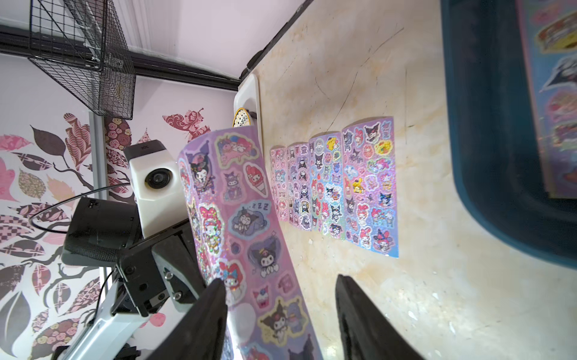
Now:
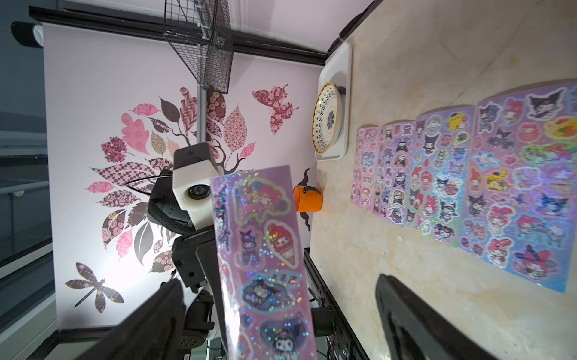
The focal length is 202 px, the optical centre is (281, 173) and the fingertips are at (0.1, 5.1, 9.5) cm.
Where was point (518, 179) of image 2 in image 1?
[367, 183]
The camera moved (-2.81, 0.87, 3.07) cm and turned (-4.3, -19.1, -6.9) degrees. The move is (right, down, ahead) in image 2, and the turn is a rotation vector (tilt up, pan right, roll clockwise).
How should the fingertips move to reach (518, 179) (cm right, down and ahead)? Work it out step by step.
In image 1: (367, 183)
Lens distortion: small
Without the rotation = (367, 183) rotated by (4.3, 19.1, 6.9) degrees = (462, 186)
Shift in x = 462 - 518 = -56 px
Pixels from centre = 462 - 281 = 181 px
Depth = (focal length * move right - pixels from centre * move ahead) / shift = (202 * (-2.81) - 181 * 3.07) / (-56) = (-567.62 - 555.67) / (-56) = -1123.29 / (-56) = 20.1 cm
Right of the camera = (x - centre x) * depth / focal length = (518 - 281) * 20.1 / 202 = 23.6 cm
Down from the camera = (y - centre y) * depth / focal length = (179 - 173) * 20.1 / 202 = 0.6 cm
From the fingertips = (right, down, depth) - fingertips = (23.6, 0.6, 20.1) - (0.1, 5.1, 9.5) = (23.5, -4.5, 10.6) cm
If I closed now, would that point be between the fingertips? no
